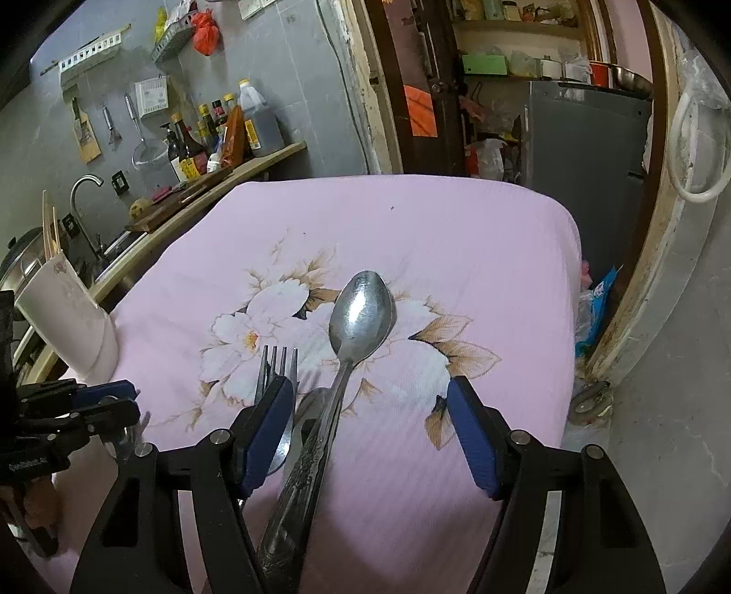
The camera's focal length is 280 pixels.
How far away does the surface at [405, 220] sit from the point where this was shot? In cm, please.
22.7
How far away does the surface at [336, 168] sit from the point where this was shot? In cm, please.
70.4
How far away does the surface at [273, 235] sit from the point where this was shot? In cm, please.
27.3
